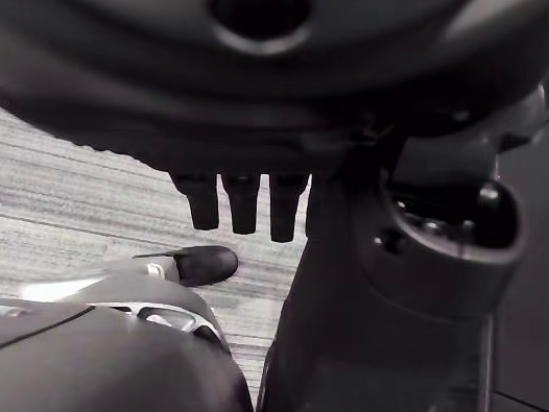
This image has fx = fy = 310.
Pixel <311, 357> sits 9 cm from the camera.
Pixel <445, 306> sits 6 cm from the camera.
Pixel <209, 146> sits 7 cm from the camera.
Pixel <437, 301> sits 6 cm from the camera.
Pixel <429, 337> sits 7 cm from the camera.
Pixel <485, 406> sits 43 cm from the camera.
